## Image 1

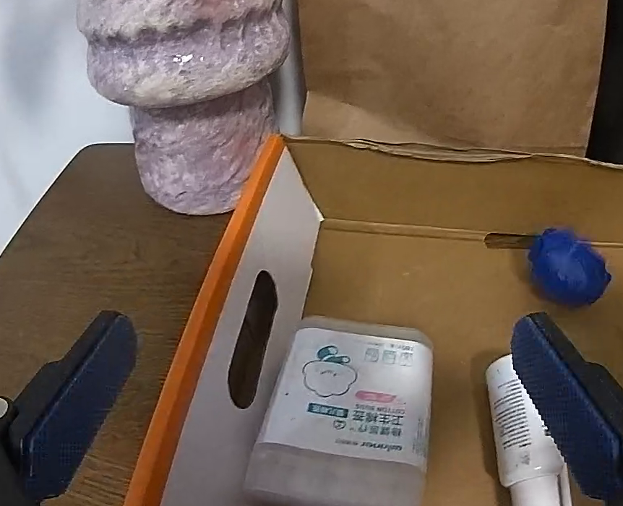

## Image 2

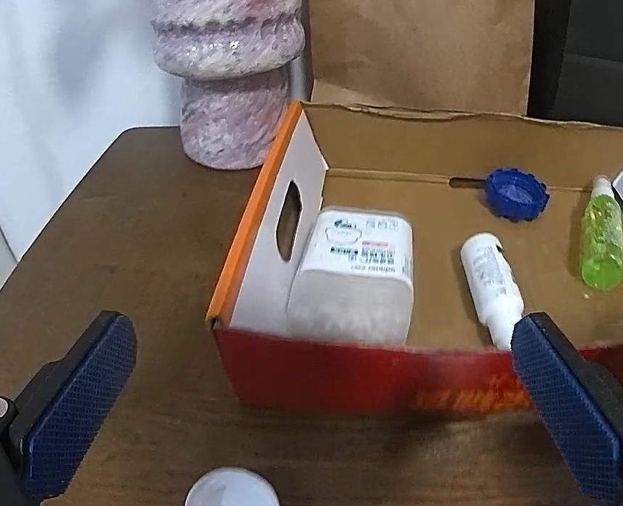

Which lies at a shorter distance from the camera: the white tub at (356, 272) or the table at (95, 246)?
The white tub
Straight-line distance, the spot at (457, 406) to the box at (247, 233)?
~13.4 cm
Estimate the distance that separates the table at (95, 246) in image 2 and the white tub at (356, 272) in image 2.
~20.8 cm
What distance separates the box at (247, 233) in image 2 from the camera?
~21.7 cm
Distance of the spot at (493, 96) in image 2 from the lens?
~35.2 cm
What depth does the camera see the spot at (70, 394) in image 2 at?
~7.6 cm
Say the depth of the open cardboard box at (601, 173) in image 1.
~22.2 cm
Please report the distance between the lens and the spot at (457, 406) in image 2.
~20.0 cm
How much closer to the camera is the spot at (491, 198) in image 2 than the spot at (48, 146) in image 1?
8.5 cm
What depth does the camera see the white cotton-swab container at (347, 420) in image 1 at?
~15.6 cm
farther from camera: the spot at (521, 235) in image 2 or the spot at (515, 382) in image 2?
The spot at (521, 235) in image 2
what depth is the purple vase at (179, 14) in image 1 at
~18.5 cm
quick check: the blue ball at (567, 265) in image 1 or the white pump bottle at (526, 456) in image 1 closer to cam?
The white pump bottle
